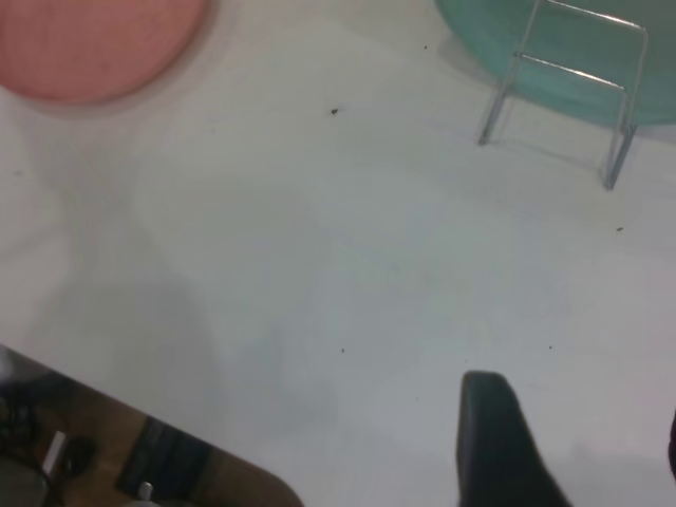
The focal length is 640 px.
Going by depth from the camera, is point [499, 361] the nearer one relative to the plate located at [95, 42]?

yes

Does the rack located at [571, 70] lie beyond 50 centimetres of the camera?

no

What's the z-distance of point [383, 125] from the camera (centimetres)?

approximately 45.3 centimetres

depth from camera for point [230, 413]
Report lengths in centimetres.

approximately 41.2 centimetres

